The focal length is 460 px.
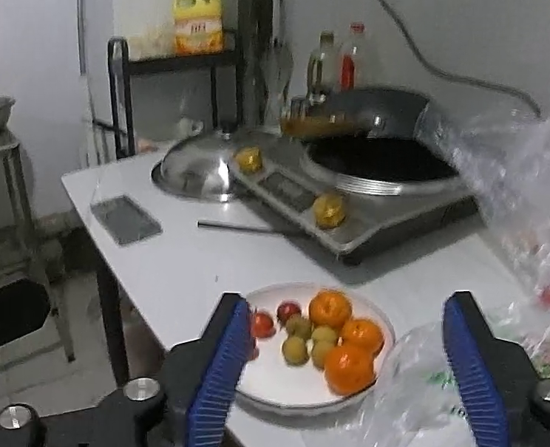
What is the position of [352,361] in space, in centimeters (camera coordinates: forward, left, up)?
(38.0, -6.4, -12.1)

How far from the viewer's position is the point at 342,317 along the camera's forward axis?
450 millimetres

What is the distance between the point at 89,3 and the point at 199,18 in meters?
0.52

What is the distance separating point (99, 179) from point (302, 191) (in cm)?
49.7

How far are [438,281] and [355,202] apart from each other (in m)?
0.15

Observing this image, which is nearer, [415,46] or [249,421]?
[249,421]

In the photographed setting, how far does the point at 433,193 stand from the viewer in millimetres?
597

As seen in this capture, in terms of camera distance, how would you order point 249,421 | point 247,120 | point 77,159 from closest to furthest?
point 249,421 → point 247,120 → point 77,159

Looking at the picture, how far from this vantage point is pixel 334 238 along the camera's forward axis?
0.53 meters

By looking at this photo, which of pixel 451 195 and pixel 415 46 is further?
pixel 415 46

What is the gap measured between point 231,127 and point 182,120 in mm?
604

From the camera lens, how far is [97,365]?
1.40 meters

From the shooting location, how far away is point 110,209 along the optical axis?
0.76 m

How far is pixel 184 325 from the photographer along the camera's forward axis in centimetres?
49.9

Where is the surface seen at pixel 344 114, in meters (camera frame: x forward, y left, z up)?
(0.741, -0.115, 0.182)

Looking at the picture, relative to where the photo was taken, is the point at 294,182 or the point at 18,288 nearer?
the point at 18,288

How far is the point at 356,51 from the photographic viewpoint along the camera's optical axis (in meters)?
0.96

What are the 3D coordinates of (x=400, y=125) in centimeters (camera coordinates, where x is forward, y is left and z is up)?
(70.5, -20.2, 15.9)

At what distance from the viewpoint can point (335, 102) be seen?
79.0 centimetres

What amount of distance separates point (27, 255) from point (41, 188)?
0.894ft

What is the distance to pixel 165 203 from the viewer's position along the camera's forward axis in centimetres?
79.0

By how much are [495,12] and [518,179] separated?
443 mm

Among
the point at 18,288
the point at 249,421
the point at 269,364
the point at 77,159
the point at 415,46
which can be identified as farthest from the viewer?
the point at 77,159
